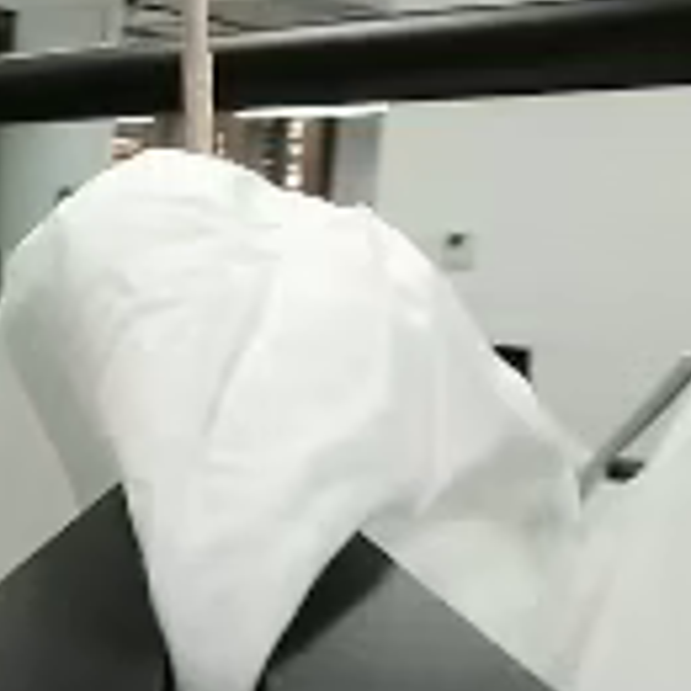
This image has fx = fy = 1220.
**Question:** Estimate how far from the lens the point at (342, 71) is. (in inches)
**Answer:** 19.6

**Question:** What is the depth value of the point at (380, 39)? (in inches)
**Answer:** 19.0

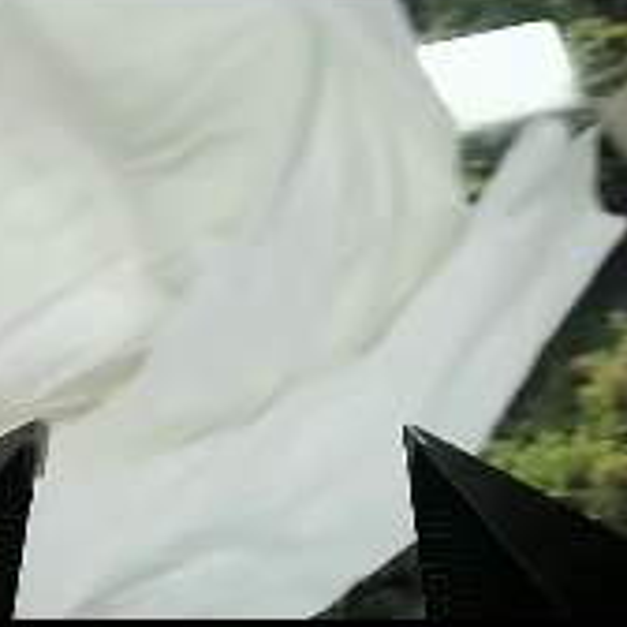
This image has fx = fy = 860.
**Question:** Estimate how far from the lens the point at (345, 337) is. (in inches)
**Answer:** 16.0

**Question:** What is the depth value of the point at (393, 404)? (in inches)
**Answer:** 15.8

